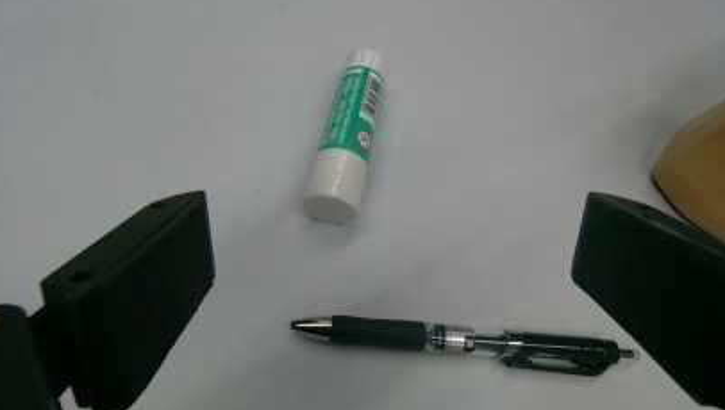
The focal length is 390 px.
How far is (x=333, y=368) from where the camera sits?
155 mm

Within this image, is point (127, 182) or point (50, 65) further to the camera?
point (50, 65)

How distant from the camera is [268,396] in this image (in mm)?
147

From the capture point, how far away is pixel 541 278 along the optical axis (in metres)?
0.186

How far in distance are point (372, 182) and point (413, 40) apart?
0.116 meters

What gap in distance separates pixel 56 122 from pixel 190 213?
6.17 inches

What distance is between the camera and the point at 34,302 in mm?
151

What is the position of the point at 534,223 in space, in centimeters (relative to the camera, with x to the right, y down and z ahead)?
(9.0, 1.0, 20.0)

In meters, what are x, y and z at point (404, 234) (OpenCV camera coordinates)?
(0.020, 0.014, 0.187)

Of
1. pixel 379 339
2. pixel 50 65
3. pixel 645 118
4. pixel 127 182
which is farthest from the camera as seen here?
pixel 645 118

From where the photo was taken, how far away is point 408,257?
18.2cm

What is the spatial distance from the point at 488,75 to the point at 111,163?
0.220 m

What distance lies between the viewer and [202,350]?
0.498 ft

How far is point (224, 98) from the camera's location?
21.1 cm

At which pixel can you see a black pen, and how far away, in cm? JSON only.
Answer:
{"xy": [463, 339], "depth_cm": 15.8}

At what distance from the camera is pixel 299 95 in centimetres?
21.9

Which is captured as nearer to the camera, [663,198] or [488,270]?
[488,270]

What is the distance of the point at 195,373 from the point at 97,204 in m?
0.089

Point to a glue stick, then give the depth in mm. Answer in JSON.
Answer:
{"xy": [347, 138], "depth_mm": 179}
